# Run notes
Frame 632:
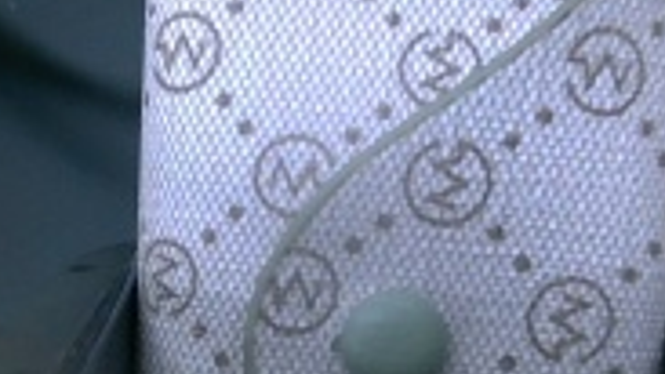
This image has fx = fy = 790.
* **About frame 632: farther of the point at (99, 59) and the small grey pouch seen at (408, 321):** the point at (99, 59)
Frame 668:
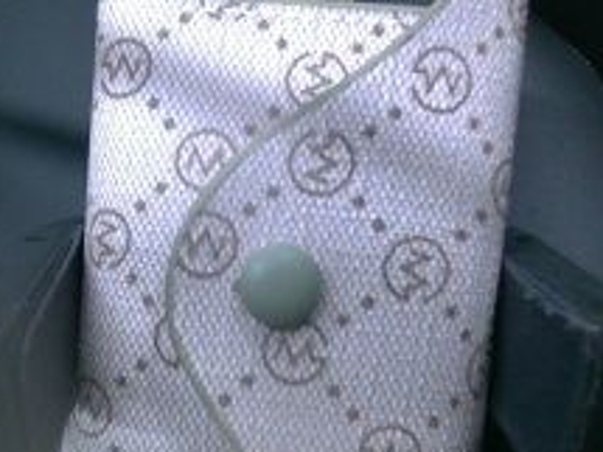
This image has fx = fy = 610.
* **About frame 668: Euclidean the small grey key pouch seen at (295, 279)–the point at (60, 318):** 29 mm
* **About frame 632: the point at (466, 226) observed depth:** 67 mm
